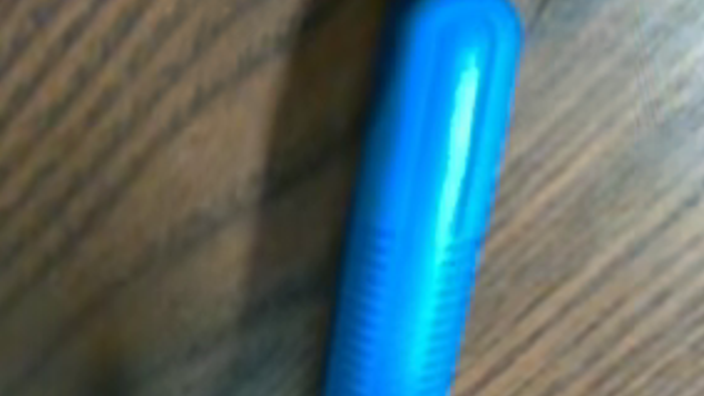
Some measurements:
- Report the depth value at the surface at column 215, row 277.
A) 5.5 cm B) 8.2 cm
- B
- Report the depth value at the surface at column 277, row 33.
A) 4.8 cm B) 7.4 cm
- B
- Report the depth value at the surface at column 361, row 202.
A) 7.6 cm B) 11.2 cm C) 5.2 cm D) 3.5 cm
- A
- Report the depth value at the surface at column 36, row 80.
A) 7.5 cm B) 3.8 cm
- A
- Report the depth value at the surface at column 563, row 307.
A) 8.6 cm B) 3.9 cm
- A
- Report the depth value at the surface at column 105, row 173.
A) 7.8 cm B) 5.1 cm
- A
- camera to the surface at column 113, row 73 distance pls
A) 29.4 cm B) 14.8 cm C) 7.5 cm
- C
